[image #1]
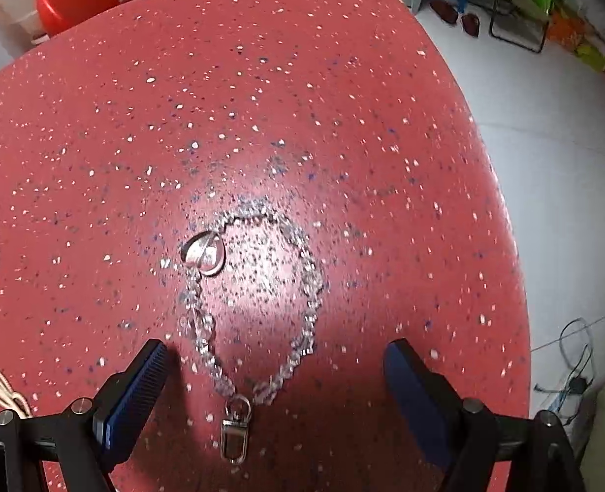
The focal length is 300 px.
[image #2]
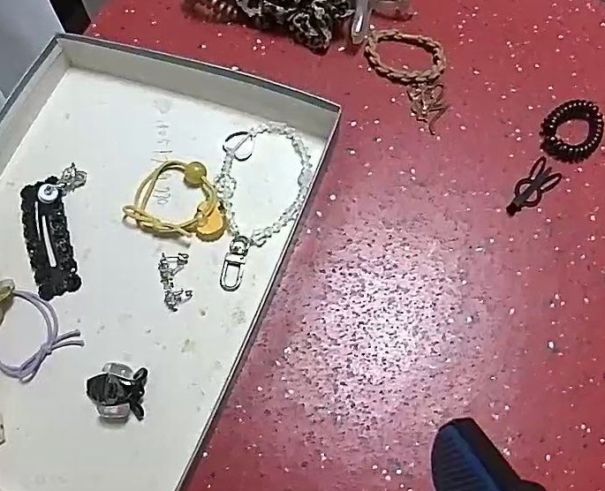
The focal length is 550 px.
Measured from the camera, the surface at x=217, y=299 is 0.305 metres away.
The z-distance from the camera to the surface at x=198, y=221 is 0.313 metres.
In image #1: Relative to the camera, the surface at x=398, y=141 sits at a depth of 0.149 metres.
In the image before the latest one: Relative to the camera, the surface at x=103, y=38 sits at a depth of 0.176 metres.
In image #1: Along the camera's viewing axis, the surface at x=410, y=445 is 0.108 metres out.
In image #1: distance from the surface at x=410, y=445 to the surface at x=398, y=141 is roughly 0.149 metres
